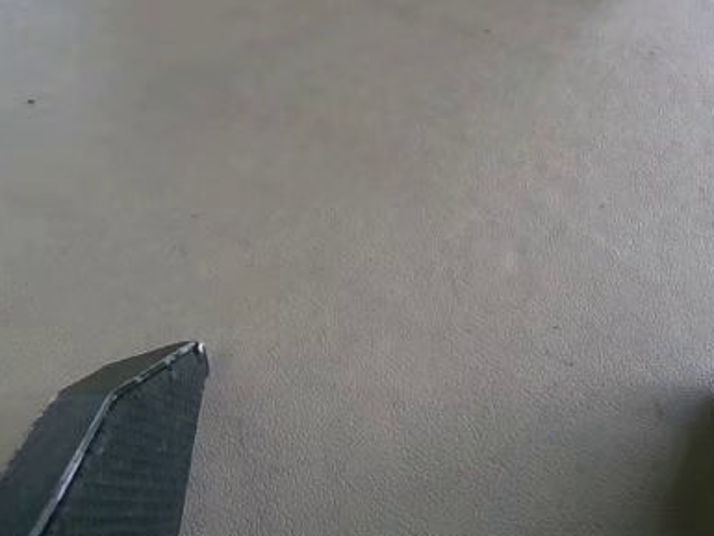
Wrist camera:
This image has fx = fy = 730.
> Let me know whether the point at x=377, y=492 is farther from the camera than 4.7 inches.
no
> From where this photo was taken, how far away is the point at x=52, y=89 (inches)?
Maybe 6.3 inches.
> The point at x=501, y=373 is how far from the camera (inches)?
Somewhere near 4.1 inches.
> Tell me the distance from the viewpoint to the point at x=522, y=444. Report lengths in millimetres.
About 97 millimetres.
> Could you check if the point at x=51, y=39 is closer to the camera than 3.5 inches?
no
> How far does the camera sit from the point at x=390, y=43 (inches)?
The depth is 6.7 inches.
